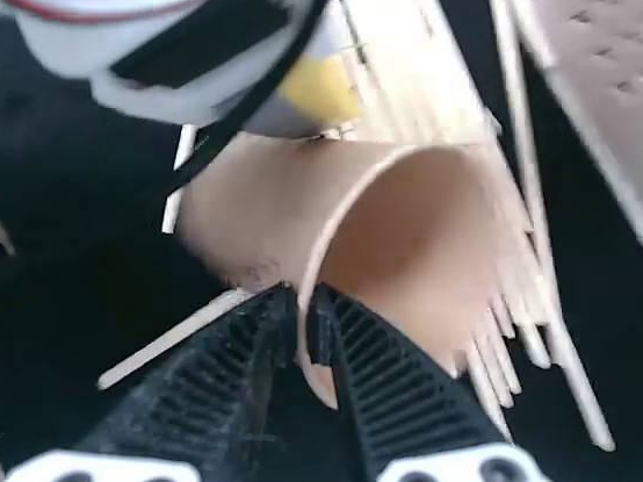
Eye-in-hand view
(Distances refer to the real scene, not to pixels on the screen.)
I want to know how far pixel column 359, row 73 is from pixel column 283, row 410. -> 5.4 inches
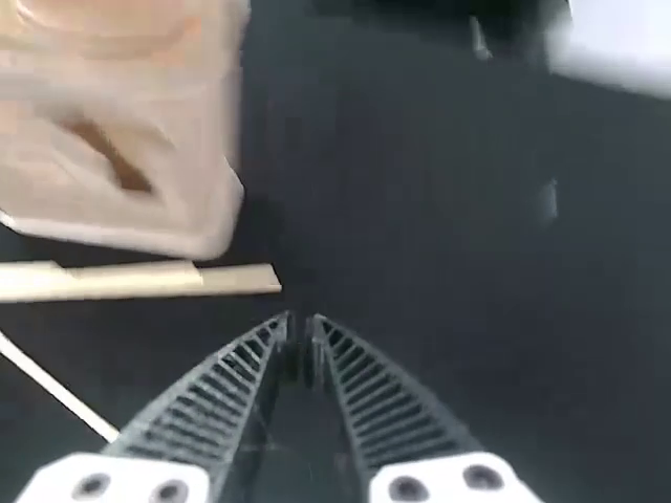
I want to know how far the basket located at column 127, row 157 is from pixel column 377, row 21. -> 10.5 inches
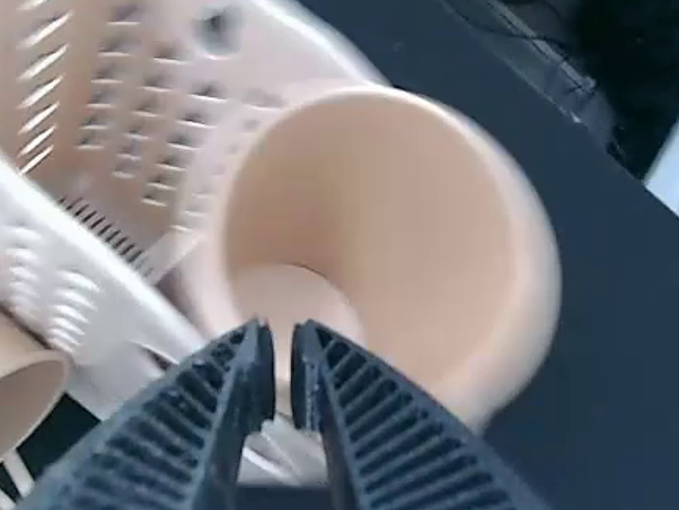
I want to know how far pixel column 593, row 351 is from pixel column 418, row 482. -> 10.6 inches
